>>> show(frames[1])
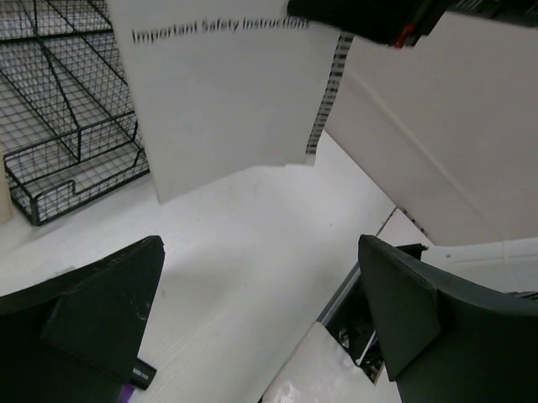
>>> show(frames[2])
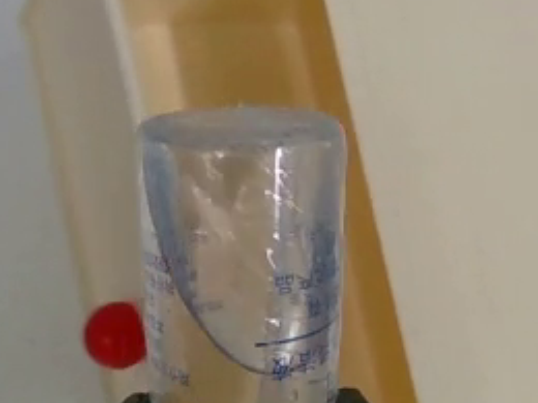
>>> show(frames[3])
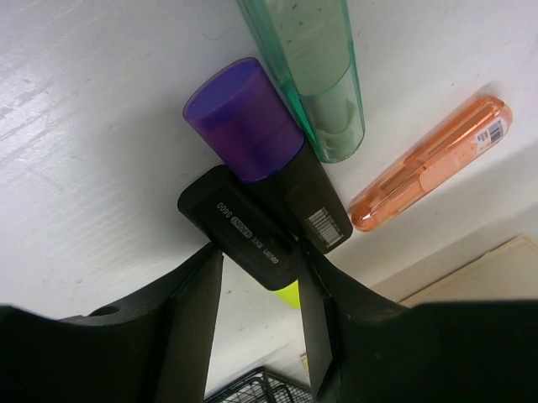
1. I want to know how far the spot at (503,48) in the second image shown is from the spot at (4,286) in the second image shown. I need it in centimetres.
Straight line: 26.7 centimetres.
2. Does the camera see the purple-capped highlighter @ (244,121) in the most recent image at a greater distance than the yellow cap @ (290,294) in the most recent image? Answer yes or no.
no
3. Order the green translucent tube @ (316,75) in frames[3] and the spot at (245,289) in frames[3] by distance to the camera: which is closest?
the green translucent tube @ (316,75) in frames[3]
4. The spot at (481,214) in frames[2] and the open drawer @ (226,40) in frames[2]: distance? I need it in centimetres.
~11.4 centimetres
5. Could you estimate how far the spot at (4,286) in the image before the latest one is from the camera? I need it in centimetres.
Around 41.2 centimetres.
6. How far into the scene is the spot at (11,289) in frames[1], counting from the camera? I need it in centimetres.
Depth: 34.9 centimetres.
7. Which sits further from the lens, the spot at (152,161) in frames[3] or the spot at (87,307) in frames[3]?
the spot at (87,307) in frames[3]
